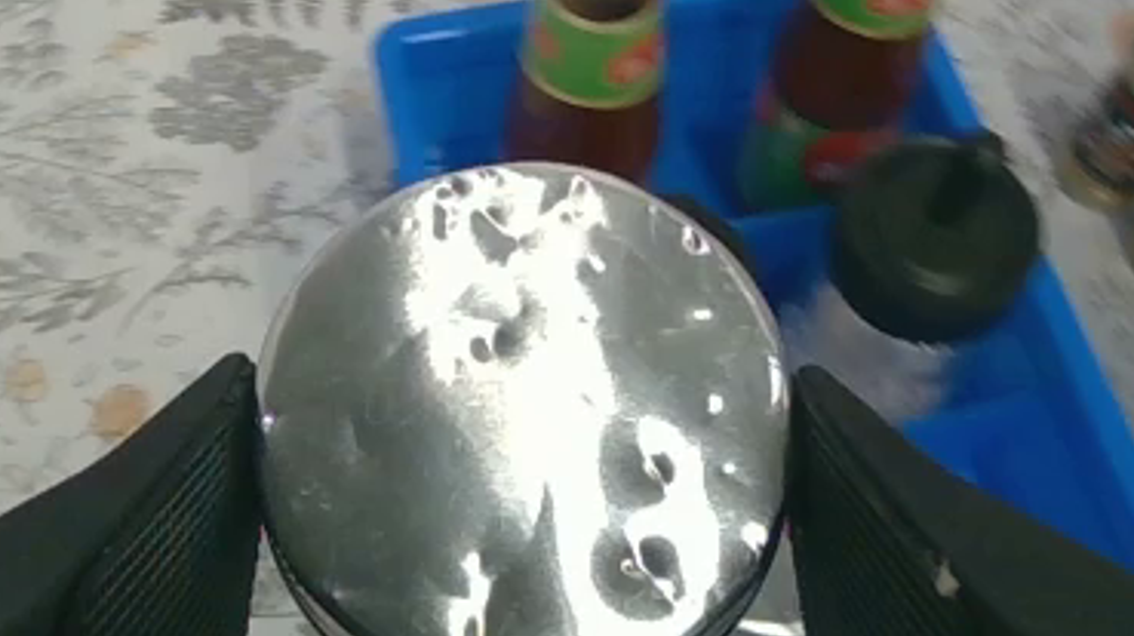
Q: I want to know how far the silver-lidded jar at pixel (523,388) is from the camera. In inches, please. Return JSON.
A: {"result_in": 5.2}
Q: I want to know how far the black cap at pixel (932,238) is from the camera. In inches, please. Return JSON.
A: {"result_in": 15.3}
Q: Tell me how wide the black cap at pixel (932,238) is. In inches, please. Return JSON.
A: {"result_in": 2.5}
